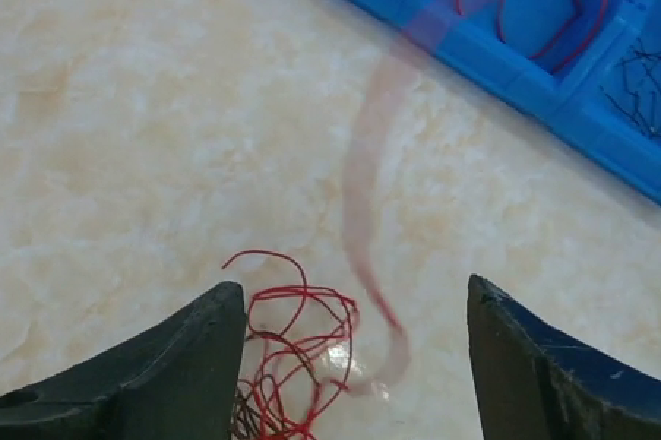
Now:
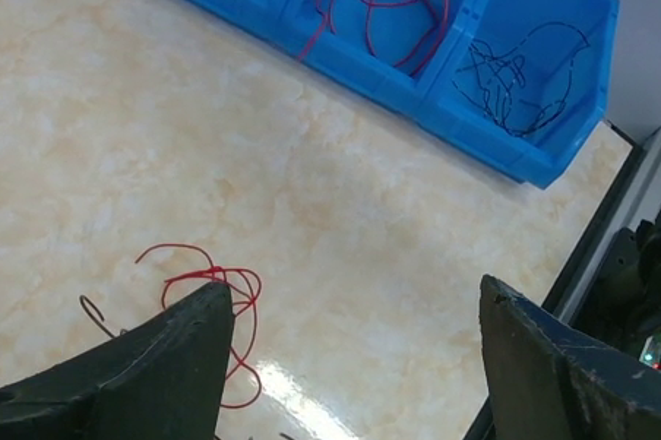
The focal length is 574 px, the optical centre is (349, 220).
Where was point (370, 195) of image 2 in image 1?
[490, 210]
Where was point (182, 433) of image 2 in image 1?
on the gripper
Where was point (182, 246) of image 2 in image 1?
[273, 254]
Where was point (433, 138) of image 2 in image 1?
[567, 147]
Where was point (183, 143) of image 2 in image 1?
[285, 134]
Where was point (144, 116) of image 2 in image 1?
[244, 99]
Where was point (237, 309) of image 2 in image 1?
[331, 334]
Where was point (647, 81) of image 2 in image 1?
out of view
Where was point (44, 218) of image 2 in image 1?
[129, 210]
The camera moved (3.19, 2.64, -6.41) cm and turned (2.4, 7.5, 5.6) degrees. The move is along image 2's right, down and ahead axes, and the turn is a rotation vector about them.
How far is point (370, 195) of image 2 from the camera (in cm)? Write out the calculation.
In image 1: (490, 210)
Lens distortion: small
Without the rotation = (490, 210) rotated by (-2.4, -7.5, -5.6) degrees = (412, 224)
Parallax in x = 412 - 370 = 42 px
Pixels from centre = 412 - 349 = 63 px
Depth = (focal length * move right - pixels from centre * move ahead) / parallax = (574 * 3.19 - 63 * (-6.41)) / 42 = (1831.06 - (-403.83)) / 42 = 2234.89 / 42 = 53.2 cm
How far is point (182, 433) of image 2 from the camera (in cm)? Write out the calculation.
In image 1: it moves with the camera, so can't triangulate
Depth by eye ~ 10.7 cm
